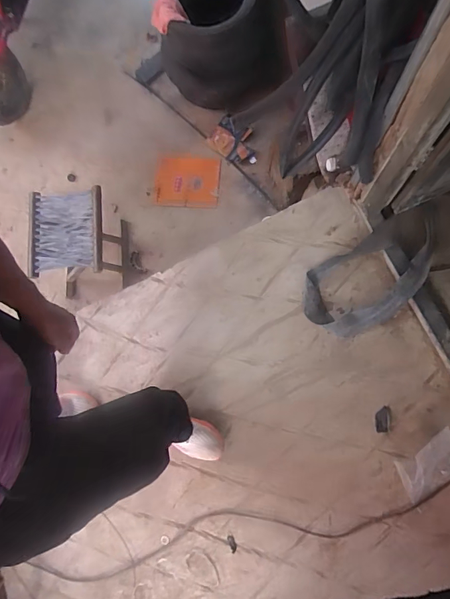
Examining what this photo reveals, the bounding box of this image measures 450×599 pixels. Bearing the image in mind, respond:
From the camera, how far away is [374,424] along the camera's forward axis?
1123 mm

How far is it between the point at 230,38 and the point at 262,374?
120.7cm

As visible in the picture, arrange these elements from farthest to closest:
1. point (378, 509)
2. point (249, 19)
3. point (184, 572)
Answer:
point (249, 19) > point (184, 572) > point (378, 509)

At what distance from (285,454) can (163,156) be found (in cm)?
126.0

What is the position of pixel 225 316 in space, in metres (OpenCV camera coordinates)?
(0.003, 0.053, 1.277)

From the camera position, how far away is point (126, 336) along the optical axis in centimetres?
136.3

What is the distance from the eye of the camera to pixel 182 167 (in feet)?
5.564

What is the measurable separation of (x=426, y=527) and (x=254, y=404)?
53.7cm

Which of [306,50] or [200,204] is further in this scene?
[200,204]

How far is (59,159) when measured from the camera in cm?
182.7

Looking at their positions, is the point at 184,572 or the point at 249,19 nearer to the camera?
the point at 184,572

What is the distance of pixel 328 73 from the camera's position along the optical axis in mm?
930

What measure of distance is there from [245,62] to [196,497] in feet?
5.006

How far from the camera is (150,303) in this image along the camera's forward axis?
134.6cm

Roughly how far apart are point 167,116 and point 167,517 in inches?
60.43

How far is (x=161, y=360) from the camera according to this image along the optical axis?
1322 mm

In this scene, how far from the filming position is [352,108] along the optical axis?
98.1 cm

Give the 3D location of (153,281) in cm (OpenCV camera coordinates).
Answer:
(-23.5, -5.8, 135.3)

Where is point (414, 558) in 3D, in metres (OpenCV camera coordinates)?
(0.486, 0.666, 1.053)

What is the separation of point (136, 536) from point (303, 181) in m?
1.301

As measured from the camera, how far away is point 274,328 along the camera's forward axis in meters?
1.226

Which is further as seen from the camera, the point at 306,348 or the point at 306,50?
the point at 306,348

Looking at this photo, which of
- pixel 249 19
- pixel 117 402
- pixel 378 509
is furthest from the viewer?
pixel 249 19
